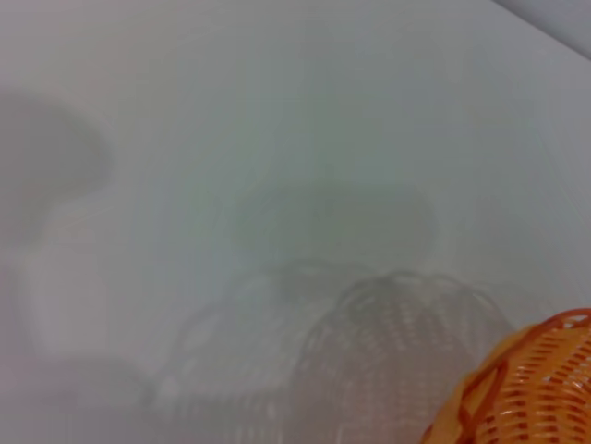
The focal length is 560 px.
Quick one: depth of pixel (240, 75)? Use a full sentence. -> Relative to the camera, pixel (240, 75) sits at a depth of 24.5 cm.
What's the spatial distance between pixel (148, 314) and pixel (377, 335)? Use a full sentence. -> A straight line from pixel (148, 314) to pixel (377, 335) would be 11.2 cm long.
Work out how far pixel (377, 335) is from the camera's viewpoint. Use a full sentence. -> The depth of pixel (377, 335) is 26.3 cm.
i need the depth for pixel (148, 314)
Use a full sentence. -> Looking through the camera, pixel (148, 314) is about 20.1 cm away.
Seen from the camera, which is farther off, pixel (366, 323) or pixel (568, 165)? Use a full sentence. -> Out of pixel (366, 323) and pixel (568, 165), the one further from the camera is pixel (568, 165).
Which object, pixel (529, 92) or pixel (341, 363), has more distance to the camera? Use a full sentence. -> In this photo, of pixel (529, 92) and pixel (341, 363), the more distant one is pixel (529, 92).
